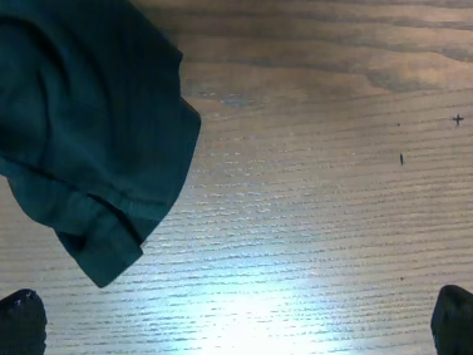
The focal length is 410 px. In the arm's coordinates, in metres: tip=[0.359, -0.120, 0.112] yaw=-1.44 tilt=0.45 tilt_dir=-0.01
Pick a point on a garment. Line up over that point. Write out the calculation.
Garment: pixel (3, 69)
Going straight down, the gripper lands at: (212, 226)
Gap right in the image: about -0.093 m
Gap up in the image: about 0.074 m
Image right, in the arm's axes = (cos(yaw), sin(yaw)) = (cos(-1.44), sin(-1.44)) = (0.130, -0.991)
Image up, in the arm's axes = (-sin(yaw), cos(yaw)) = (0.991, 0.130)
Move = gap right * image right + gap up * image up = -0.093 * (0.130, -0.991) + 0.074 * (0.991, 0.130) = (0.061, 0.102) m
New position = tip + move = (0.359, -0.120) + (0.061, 0.102) = (0.420, -0.018) m
Distance to move = sqrt(0.061^2 + 0.102^2) = 0.119 m
Lined up before moving (within 0.02 m)? 0.119 >= 0.02, so no
